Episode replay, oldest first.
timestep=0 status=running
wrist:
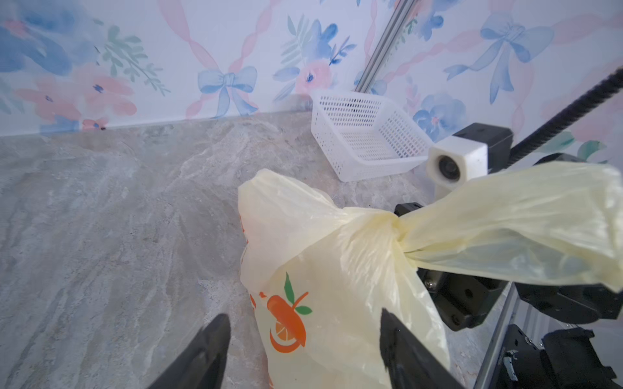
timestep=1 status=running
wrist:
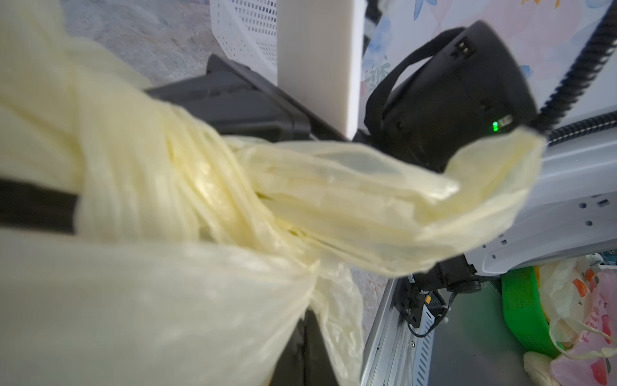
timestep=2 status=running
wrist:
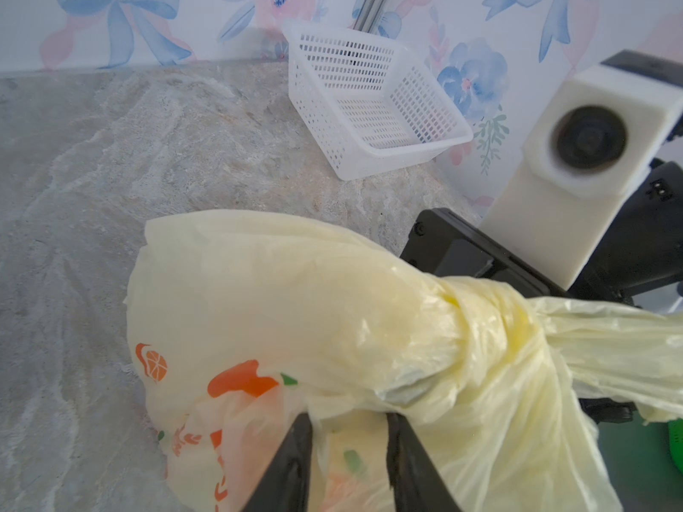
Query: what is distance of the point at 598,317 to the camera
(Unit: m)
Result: Maybe 0.110 metres.
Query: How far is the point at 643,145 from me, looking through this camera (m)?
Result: Estimated at 0.083 metres.
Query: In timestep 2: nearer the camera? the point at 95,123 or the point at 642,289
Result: The point at 642,289, I think.
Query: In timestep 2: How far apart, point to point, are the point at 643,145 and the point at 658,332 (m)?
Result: About 0.067 metres.
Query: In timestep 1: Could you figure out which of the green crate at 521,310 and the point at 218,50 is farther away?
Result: Farther: the green crate at 521,310
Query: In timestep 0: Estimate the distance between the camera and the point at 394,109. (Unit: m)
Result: Roughly 0.726 metres from the viewpoint.
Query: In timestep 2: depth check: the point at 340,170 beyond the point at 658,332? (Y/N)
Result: Y
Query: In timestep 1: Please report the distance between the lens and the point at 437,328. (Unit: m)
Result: 0.454 metres or so.
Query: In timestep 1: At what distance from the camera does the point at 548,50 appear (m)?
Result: It's 0.438 metres away.
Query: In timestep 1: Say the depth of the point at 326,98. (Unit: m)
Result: Depth: 0.083 metres.
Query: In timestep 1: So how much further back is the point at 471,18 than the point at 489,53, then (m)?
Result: About 0.379 metres.
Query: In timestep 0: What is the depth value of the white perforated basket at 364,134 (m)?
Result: 0.730 metres.
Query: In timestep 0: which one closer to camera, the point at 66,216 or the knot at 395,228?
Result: The knot at 395,228 is in front.
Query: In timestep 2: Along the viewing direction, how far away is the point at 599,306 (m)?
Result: I'd say 0.112 metres.
